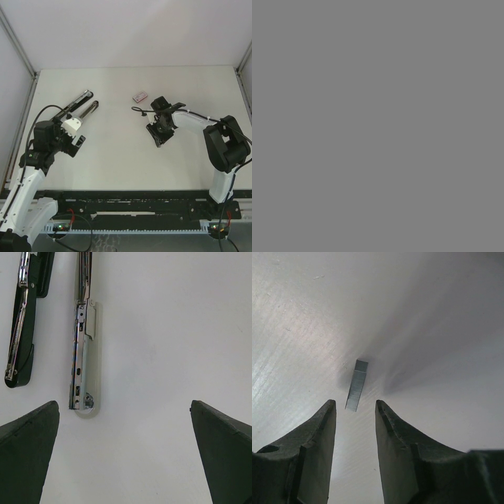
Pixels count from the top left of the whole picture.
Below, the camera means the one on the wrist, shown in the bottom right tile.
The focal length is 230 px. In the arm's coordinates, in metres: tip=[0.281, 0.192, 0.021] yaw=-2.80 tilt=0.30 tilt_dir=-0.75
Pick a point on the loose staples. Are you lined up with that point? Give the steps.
Loose staples: pixel (357, 384)
Where the gripper would land: (356, 398)
Offset right in the picture ≈ 0.000 m
Offset up in the picture ≈ 0.012 m
Picture right, in the arm's axes = (cos(yaw), sin(yaw)) = (cos(-2.80), sin(-2.80)) = (-0.942, -0.335)
Picture up, in the arm's axes = (-sin(yaw), cos(yaw)) = (0.335, -0.942)
Move = offset right * picture right + offset up * picture up = 0.000 * (-0.942, -0.335) + 0.012 * (0.335, -0.942) = (0.004, -0.011) m
Goal = tip + move = (0.281, 0.192) + (0.004, -0.011) = (0.285, 0.181) m
Length of the move = sqrt(0.004^2 + (-0.011)^2) = 0.012 m
Lined up (within 0.02 m)? 0.012 < 0.02, so yes
